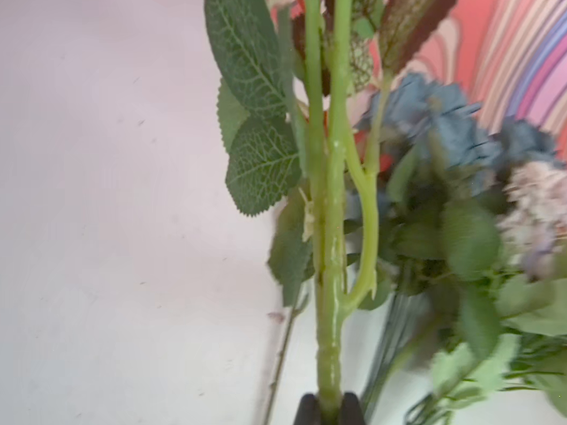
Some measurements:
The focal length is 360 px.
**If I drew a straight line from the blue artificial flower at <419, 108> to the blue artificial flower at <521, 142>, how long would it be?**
Approx. 85 millimeters.

